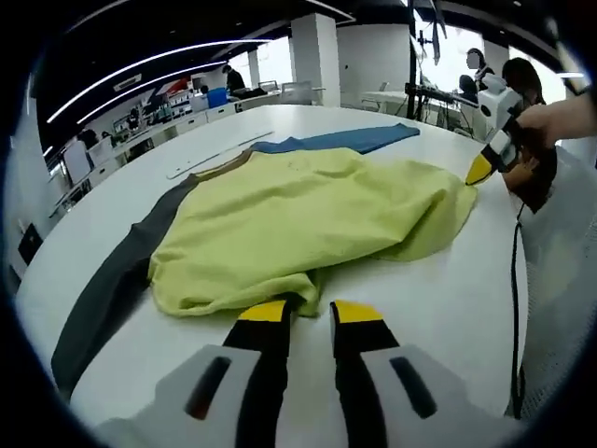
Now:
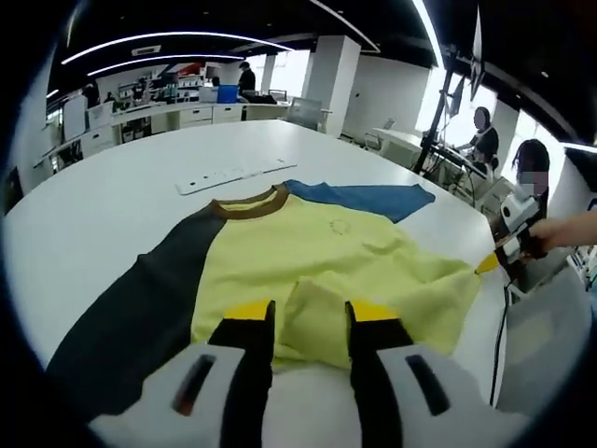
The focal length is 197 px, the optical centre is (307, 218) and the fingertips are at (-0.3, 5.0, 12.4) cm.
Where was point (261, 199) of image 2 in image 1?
[230, 162]
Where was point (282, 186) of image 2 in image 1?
[249, 148]
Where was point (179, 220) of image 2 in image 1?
[164, 193]
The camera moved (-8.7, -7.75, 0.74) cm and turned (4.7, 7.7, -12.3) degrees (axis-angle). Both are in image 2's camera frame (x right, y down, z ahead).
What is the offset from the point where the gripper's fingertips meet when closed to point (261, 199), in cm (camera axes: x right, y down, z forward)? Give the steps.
Match in image 1: (230, 162)
Lens distortion: too large to triangulate
Estimated depth ≈ 31.1 cm
Right of the camera ≈ -7.5 cm
Down from the camera ≈ -3.1 cm
From the fingertips = (right, down, depth) − fingertips = (-7.5, -3.1, 31.1) − (-0.3, 5.0, 12.4) = (-7.2, -8.1, 18.7) cm
Would closing now pinch that exact spot? no
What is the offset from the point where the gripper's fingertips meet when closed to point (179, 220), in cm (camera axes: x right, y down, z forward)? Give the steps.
Match in image 1: (164, 193)
Lens distortion: too large to triangulate
Estimated depth ≈ 23.9 cm
Right of the camera ≈ -18.4 cm
Down from the camera ≈ 0.3 cm
From the fingertips = (right, down, depth) − fingertips = (-18.4, 0.3, 23.9) − (-0.3, 5.0, 12.4) = (-18.1, -4.7, 11.5) cm
Would closing now pinch that exact spot? no
